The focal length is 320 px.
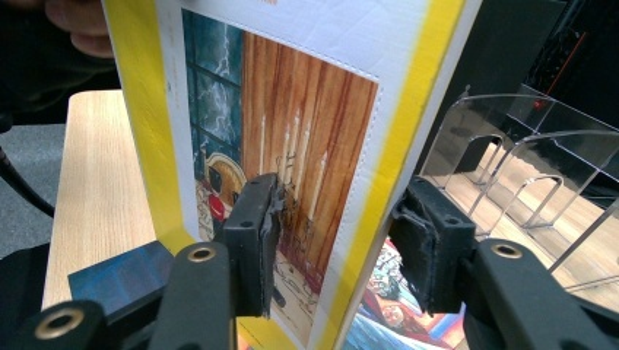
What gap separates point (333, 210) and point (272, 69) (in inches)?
1.64

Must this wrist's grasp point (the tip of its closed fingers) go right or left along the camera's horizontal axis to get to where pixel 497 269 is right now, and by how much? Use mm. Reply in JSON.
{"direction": "right", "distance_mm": 28}

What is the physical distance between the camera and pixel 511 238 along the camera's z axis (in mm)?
341

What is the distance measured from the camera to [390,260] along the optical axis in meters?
0.222

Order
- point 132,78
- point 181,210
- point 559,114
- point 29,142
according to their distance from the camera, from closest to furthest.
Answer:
point 132,78
point 181,210
point 559,114
point 29,142

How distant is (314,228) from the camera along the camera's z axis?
0.094 metres

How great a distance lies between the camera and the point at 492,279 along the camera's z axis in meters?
0.061

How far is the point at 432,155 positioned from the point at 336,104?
31.5cm

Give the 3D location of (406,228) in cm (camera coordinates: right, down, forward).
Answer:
(2.5, 1.3, 8.1)

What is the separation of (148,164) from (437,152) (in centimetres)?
29.3

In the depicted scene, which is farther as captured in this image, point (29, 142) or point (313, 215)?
point (29, 142)

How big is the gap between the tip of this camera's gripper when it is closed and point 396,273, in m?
0.126

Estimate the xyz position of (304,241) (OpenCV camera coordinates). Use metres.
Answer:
(-0.001, 0.020, 0.099)

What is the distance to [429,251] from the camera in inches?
2.91

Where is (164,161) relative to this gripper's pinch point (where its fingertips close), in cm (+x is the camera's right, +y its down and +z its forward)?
(-9.1, -1.7, 6.7)

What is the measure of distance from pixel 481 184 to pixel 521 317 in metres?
0.412

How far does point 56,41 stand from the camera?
6.89 inches

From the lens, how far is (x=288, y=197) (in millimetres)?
97

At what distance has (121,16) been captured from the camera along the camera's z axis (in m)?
0.142

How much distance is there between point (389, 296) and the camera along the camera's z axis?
0.198 meters

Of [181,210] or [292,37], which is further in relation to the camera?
[181,210]

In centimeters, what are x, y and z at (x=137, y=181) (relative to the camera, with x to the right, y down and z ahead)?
(-17.7, 0.6, 32.9)

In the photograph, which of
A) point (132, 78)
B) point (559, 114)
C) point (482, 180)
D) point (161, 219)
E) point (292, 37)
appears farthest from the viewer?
point (482, 180)

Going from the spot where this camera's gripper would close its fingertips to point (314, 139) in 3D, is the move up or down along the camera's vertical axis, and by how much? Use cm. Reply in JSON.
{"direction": "up", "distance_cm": 1.8}

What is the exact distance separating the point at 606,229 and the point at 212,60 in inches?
19.26

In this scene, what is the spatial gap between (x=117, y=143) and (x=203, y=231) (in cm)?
27.4

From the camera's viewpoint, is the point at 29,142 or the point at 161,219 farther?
the point at 29,142
